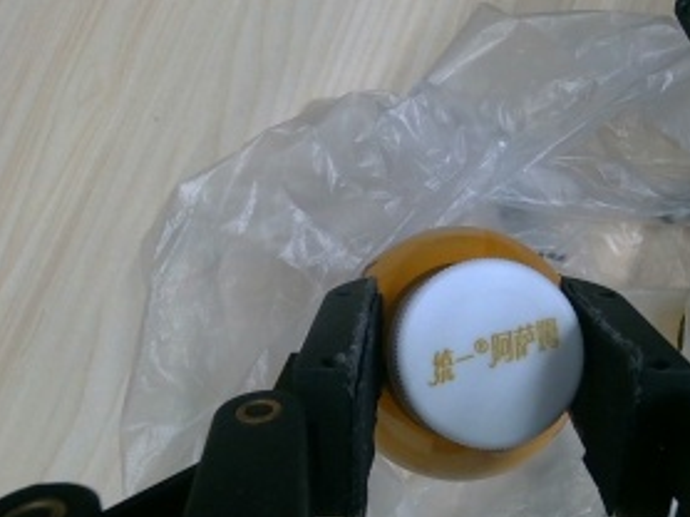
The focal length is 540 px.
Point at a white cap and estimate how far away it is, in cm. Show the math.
Position in the image: (485, 359)
Endpoints: (393, 354), (582, 354)
Apparent size = 582 - 393 = 189 px
True size: about 3.1 cm
Distance = focal length * true size / apparent size = 540 * 3.1 / 189 = 8.9 cm
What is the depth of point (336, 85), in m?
0.258
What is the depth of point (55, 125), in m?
0.251
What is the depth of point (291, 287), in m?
0.217
